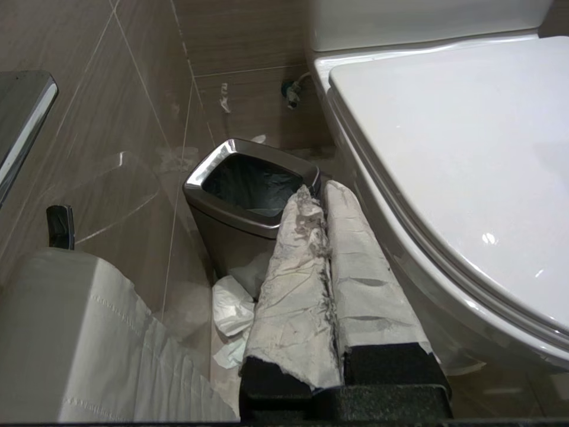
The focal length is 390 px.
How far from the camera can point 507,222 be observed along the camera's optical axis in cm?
39.8

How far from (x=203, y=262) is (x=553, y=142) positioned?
642 millimetres

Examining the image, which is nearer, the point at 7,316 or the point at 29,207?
the point at 7,316

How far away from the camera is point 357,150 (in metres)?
0.531

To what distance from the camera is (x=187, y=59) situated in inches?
38.74

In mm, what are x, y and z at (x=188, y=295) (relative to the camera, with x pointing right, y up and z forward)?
(-169, -144, 674)

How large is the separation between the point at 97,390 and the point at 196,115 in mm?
885

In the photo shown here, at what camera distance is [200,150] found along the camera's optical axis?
0.963m

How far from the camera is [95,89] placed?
0.435 metres

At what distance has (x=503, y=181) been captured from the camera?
433 mm

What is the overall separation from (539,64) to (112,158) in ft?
2.053

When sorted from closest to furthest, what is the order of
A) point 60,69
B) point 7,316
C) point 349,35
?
point 7,316
point 60,69
point 349,35

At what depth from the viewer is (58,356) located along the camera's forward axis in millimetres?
181

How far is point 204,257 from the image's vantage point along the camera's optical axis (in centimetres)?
83.6

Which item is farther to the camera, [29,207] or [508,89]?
[508,89]

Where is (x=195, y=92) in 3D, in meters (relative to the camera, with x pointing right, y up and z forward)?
(-0.237, 0.325, 1.027)

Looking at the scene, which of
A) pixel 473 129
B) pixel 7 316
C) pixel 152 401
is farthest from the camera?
pixel 473 129

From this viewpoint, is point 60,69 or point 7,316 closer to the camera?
point 7,316

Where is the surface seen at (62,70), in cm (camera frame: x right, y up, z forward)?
(-21.4, 13.8, 36.8)

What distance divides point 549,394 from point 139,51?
93.8 centimetres

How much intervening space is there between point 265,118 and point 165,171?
53.7 centimetres

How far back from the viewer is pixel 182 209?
719 mm

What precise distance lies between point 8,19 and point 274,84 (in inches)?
31.60
